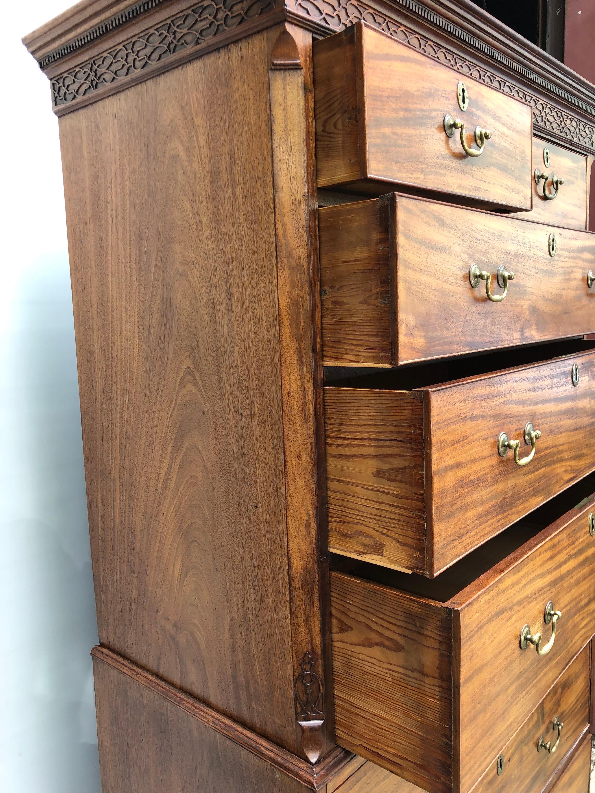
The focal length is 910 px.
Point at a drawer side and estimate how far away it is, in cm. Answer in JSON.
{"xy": [375, 475], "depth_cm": 100.7}
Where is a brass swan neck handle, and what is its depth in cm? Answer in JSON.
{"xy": [538, 636], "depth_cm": 115.6}
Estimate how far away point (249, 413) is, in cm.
108.7
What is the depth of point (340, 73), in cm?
96.6
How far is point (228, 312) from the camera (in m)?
1.094
